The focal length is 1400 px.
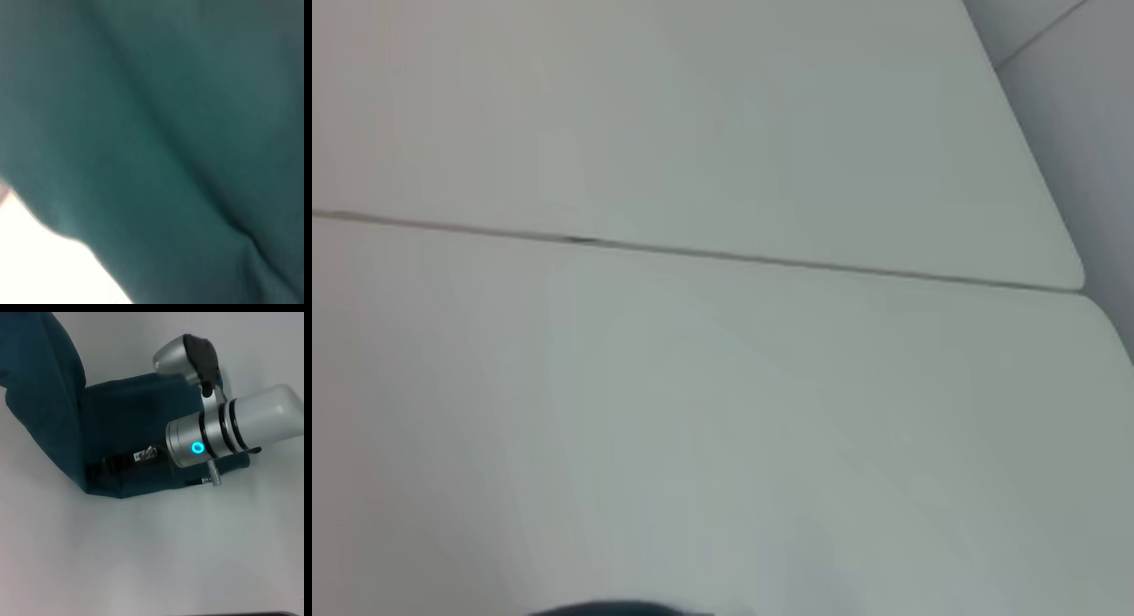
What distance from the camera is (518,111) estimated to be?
590mm

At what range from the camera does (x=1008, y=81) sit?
98.6cm

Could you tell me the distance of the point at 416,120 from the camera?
0.544 metres

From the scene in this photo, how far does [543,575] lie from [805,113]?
14.31 inches

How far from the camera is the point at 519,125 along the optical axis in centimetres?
58.7

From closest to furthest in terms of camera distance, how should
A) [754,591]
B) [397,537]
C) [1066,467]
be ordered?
1. [397,537]
2. [754,591]
3. [1066,467]

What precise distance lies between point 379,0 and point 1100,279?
545 mm

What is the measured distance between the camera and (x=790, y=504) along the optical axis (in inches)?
22.98

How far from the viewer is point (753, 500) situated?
22.39 inches

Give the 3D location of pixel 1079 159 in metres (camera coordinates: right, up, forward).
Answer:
(0.241, 0.100, 0.947)

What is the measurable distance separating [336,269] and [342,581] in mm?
113

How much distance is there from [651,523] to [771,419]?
0.331ft

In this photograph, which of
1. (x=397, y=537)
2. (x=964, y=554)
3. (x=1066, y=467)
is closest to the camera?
(x=397, y=537)

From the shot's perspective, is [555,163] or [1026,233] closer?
[555,163]

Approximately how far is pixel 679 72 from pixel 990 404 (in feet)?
0.786

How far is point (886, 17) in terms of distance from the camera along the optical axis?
893 millimetres

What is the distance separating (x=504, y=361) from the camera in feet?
1.675

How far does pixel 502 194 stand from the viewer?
55.7cm

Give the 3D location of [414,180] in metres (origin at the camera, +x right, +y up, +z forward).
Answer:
(-0.113, 0.047, 0.527)

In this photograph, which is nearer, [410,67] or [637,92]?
[410,67]

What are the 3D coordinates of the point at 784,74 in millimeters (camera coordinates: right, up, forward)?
(34, 126, 765)

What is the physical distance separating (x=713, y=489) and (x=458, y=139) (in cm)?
16.9

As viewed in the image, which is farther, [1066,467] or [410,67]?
[1066,467]
